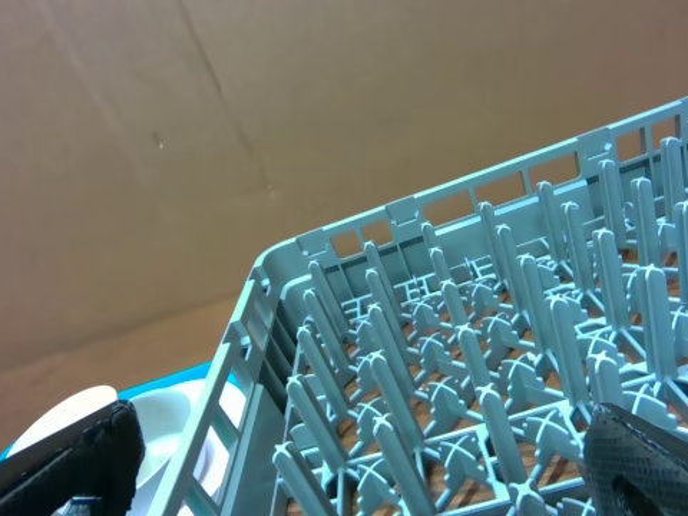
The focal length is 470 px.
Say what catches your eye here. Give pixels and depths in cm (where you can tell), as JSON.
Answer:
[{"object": "rack", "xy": [509, 330], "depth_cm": 35.7}, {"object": "white plate", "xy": [66, 417]}]

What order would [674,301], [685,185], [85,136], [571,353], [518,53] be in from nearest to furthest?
[571,353] → [674,301] → [685,185] → [518,53] → [85,136]

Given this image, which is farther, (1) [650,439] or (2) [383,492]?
(2) [383,492]

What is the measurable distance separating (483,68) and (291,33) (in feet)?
0.73

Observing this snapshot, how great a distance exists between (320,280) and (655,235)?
0.30 m

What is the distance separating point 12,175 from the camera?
61.3cm

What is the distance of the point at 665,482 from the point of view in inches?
2.73

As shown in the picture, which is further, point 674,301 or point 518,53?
point 518,53

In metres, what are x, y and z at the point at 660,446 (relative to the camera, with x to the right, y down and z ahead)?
(0.050, 0.030, 0.071)

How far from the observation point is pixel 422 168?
0.58 metres

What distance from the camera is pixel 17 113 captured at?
0.58m

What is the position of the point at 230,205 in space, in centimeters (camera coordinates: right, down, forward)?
(-14.8, -6.8, 61.4)

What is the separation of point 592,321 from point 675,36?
1.251 feet

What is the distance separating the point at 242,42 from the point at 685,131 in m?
0.46

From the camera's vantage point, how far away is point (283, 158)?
1.915ft

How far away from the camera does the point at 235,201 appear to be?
0.61 m

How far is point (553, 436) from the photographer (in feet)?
0.83

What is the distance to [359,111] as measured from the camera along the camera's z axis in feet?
1.82
